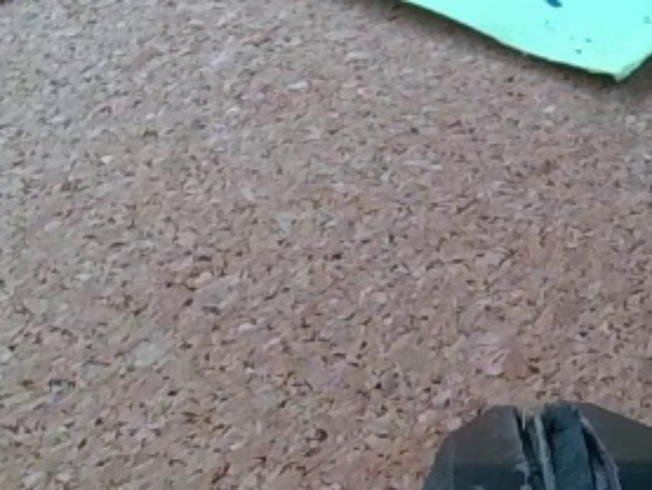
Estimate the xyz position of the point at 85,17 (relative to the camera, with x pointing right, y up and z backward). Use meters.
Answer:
(-0.044, 0.042, -0.189)

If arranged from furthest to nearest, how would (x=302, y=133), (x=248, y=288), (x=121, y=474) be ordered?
(x=302, y=133), (x=248, y=288), (x=121, y=474)

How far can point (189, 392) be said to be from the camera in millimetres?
119

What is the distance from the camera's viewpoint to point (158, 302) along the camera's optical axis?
13.1cm

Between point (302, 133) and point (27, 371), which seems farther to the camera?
point (302, 133)

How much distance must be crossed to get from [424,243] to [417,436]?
34 millimetres

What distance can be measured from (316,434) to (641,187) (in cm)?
6.6

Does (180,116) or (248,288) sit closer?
(248,288)

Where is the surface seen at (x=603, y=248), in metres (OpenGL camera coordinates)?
(0.040, 0.000, -0.132)

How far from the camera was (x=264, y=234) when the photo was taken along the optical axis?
0.140 m

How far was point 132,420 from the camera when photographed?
11.7cm

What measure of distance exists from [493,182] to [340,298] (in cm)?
3.3

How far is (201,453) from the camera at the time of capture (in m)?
0.112

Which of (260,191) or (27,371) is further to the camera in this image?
(260,191)

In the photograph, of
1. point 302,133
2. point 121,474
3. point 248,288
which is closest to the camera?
point 121,474

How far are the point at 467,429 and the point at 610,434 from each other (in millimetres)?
15

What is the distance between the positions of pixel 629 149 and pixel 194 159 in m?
0.069

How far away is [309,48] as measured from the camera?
0.176m

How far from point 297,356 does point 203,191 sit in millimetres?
37

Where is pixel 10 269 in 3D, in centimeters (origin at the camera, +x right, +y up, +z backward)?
(-4.4, -0.4, -13.8)

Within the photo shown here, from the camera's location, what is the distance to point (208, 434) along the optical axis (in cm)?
11.4

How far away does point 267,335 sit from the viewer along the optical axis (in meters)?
0.125

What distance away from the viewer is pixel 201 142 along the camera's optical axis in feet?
0.515
